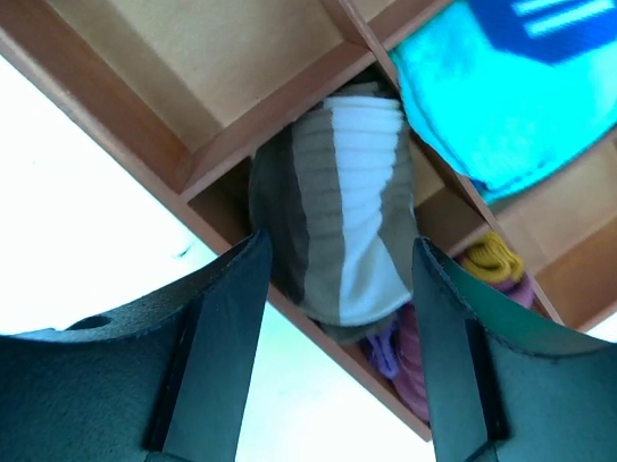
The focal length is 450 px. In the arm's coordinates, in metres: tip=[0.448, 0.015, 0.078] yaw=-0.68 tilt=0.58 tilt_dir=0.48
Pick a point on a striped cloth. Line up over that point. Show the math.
Striped cloth: at (331, 184)
Where the gripper would land: (337, 238)
Gap right in the image ~ -0.002 m
Gap up in the image ~ 0.018 m
Image right, in the arm's axes = (cos(yaw), sin(yaw)) = (cos(-0.68), sin(-0.68)) = (0.778, -0.629)
Image up, in the arm's axes = (-sin(yaw), cos(yaw)) = (0.629, 0.778)
Move = gap right * image right + gap up * image up = -0.002 * (0.778, -0.629) + 0.018 * (0.629, 0.778) = (0.010, 0.015) m
New position = tip + move = (0.448, 0.015) + (0.010, 0.015) = (0.458, 0.030) m
Distance to move = sqrt(0.010**2 + 0.015**2) = 0.018 m
Lined up already (within 0.02 m)? 0.018 < 0.02, so yes
